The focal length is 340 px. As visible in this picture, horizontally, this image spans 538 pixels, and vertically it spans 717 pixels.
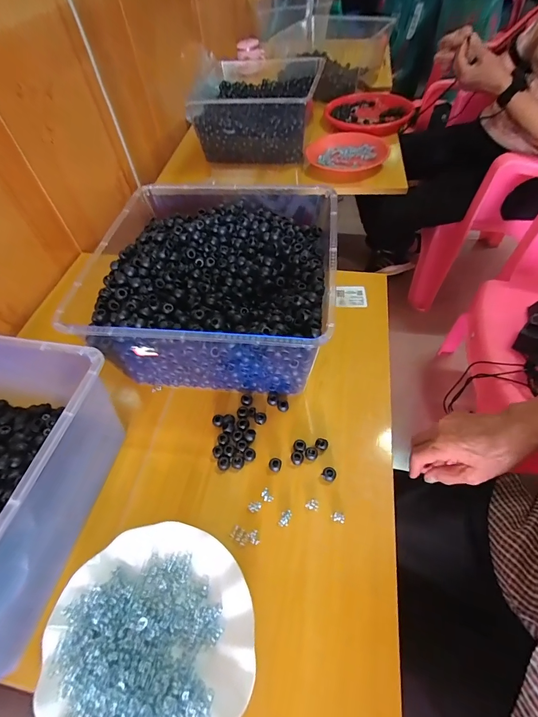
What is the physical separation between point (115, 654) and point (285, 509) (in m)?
0.195

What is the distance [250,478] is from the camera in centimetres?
40.1

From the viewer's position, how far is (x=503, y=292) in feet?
2.642

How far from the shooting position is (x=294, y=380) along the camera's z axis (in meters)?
0.424

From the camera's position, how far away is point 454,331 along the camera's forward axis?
1032 millimetres

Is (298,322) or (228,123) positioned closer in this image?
(298,322)

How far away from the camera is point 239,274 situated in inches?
18.80

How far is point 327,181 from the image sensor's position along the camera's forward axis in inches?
31.16

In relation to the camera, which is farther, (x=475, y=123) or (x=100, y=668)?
(x=475, y=123)

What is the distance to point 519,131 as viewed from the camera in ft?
2.648

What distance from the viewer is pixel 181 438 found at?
17.19 inches

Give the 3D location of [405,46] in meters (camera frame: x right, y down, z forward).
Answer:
(0.776, -1.772, 1.946)

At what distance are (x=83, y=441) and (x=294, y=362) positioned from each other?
0.266m

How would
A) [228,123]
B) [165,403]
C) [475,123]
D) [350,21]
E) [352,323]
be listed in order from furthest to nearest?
1. [350,21]
2. [475,123]
3. [228,123]
4. [352,323]
5. [165,403]

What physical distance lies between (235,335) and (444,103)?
5.179 feet

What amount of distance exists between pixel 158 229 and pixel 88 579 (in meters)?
0.432

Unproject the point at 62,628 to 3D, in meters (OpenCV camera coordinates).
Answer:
(-0.189, 0.246, 0.313)

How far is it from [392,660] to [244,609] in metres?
0.132

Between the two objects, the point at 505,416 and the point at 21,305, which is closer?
the point at 505,416

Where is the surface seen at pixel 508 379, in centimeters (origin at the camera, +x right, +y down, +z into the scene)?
(45.9, 4.1, 65.7)

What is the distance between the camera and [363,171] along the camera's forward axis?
2.499 feet

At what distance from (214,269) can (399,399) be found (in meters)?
0.767

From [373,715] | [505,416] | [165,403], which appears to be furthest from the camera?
[165,403]
